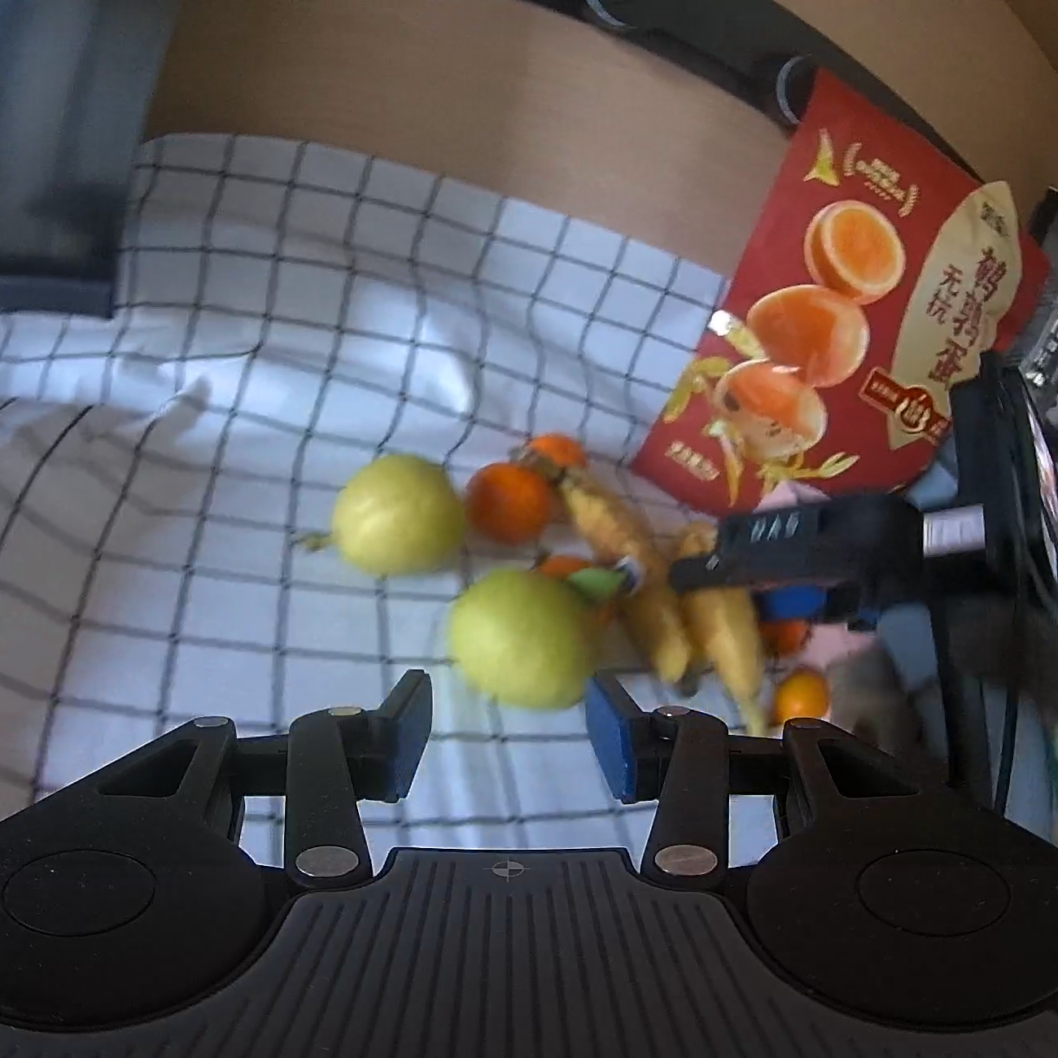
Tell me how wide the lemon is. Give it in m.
0.062
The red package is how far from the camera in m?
0.354
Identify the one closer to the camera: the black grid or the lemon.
lemon
